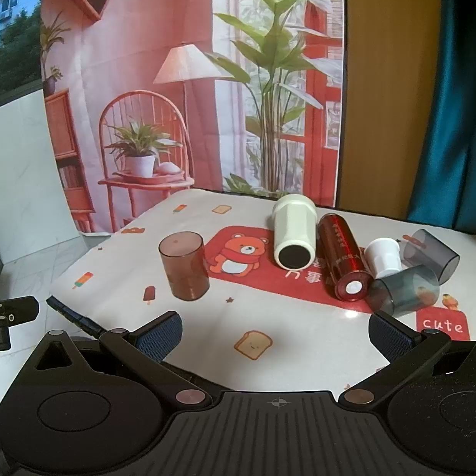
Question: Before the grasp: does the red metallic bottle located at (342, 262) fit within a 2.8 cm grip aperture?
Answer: Nope.

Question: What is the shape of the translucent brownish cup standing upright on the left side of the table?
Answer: The cup is cylindrical.

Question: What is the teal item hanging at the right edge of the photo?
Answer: A curtain

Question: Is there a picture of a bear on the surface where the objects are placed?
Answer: Yes, there is.

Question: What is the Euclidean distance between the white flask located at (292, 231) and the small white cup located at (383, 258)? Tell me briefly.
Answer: That's roughly 15.3 cm.

